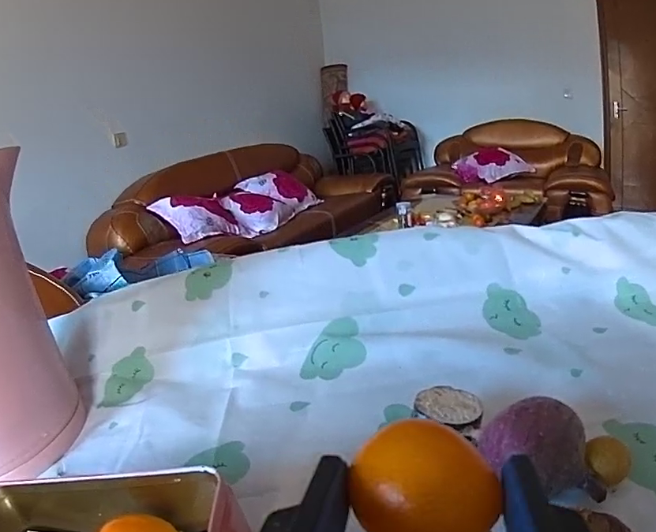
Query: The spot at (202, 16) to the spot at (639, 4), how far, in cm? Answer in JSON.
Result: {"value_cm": 352.1}
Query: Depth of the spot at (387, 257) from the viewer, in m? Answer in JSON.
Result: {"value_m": 0.413}
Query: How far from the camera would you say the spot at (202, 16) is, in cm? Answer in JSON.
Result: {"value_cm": 317.8}
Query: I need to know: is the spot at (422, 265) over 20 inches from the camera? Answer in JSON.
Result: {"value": false}
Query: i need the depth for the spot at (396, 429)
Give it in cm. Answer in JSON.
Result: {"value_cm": 11.2}
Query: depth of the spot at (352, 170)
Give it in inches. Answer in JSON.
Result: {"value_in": 163.8}
